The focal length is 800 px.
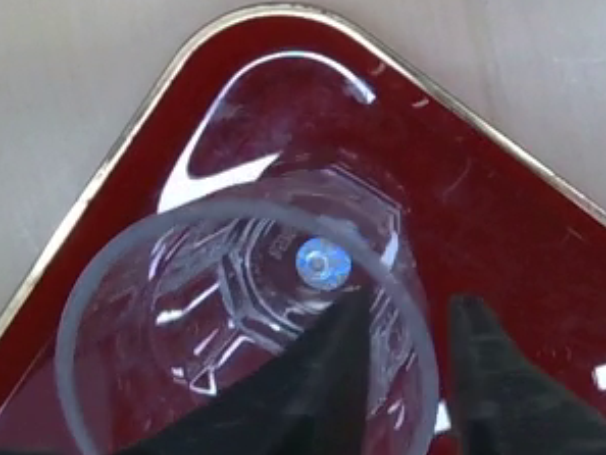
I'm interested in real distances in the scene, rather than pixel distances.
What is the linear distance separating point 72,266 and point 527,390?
137 millimetres

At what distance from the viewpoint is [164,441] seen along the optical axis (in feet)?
0.298

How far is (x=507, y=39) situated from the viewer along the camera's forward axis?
7.26 inches

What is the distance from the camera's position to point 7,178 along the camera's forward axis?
20.5 centimetres

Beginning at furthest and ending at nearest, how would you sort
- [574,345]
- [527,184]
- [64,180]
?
[64,180]
[527,184]
[574,345]

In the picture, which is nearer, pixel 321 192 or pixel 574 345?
pixel 574 345

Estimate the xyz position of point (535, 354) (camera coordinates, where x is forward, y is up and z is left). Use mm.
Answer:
(192, -31, -57)

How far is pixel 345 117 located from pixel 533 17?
0.050 metres

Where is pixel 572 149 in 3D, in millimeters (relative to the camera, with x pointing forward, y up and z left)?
(187, 19, -65)

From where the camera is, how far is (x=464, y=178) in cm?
18.4

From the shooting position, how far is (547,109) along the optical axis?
7.32 inches

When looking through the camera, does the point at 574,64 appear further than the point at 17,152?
No

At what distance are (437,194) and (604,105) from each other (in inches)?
1.83

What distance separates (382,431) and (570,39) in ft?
0.349

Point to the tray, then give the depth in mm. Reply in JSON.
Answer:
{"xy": [598, 260], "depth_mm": 183}

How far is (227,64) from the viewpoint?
0.189m

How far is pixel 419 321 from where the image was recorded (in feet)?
0.618

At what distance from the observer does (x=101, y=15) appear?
19.5cm
